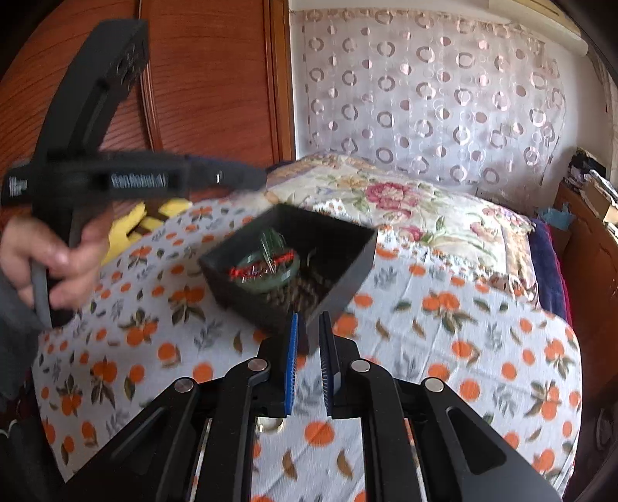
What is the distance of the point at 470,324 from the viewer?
193 millimetres

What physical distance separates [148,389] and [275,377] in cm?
17.3

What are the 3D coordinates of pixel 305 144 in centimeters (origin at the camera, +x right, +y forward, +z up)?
(-2.2, 215.8, 114.7)

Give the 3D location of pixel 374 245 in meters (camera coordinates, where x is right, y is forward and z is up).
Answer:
(0.067, 0.232, 0.015)

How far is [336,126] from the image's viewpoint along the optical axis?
74.55 inches

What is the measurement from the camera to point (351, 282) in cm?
20.4

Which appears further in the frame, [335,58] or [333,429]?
[335,58]

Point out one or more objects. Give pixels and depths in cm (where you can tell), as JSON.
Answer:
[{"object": "green bangle", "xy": [288, 270]}, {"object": "wooden wardrobe", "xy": [201, 85], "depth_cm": 71.3}, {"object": "black open box", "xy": [344, 267]}, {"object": "gold ring", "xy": [272, 425]}]

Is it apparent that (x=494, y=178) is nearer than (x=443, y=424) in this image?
No

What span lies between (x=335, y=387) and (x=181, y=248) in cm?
32.1

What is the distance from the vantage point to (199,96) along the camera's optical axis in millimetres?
737

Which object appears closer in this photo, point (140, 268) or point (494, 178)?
point (140, 268)

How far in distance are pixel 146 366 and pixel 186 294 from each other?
0.320ft

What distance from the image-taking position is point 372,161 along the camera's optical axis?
1.931 meters

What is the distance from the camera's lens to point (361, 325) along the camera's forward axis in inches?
8.22

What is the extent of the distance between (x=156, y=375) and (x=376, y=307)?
0.222 metres

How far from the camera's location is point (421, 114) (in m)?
1.448

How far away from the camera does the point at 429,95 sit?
4.315 feet
